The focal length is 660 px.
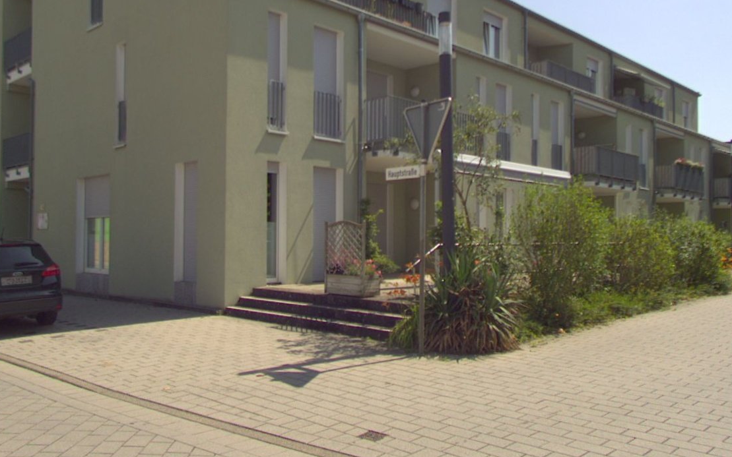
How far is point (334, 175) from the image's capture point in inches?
558

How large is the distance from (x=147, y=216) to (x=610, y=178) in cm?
1566

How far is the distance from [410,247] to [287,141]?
640 centimetres

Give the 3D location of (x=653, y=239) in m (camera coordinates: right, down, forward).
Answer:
(5.52, 0.19, 13.27)

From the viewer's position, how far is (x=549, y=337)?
9.78 metres

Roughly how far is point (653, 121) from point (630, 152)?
7.38 feet

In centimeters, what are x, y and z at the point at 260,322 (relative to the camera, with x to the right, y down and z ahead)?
(-181, 155, 1112)

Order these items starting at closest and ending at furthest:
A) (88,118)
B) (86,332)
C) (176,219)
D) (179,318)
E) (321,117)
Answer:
(86,332) → (179,318) → (176,219) → (321,117) → (88,118)

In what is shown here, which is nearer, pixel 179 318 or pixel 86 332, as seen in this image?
pixel 86 332

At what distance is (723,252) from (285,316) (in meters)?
10.9

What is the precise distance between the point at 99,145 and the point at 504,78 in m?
11.2

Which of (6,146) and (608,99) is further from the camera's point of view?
(608,99)

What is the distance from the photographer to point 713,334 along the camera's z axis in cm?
1042

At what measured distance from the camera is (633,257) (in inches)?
527

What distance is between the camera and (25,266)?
9.83 meters

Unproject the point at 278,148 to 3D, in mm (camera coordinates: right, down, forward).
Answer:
(-1721, -1515, 12779)

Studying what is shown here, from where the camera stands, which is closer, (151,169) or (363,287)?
(363,287)

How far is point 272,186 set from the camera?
43.1ft

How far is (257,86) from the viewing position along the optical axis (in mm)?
12394

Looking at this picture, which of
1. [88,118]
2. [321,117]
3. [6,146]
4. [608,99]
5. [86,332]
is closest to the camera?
[86,332]

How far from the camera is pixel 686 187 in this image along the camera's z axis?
92.4ft

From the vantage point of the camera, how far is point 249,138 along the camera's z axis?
1225 centimetres

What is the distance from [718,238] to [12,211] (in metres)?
19.9
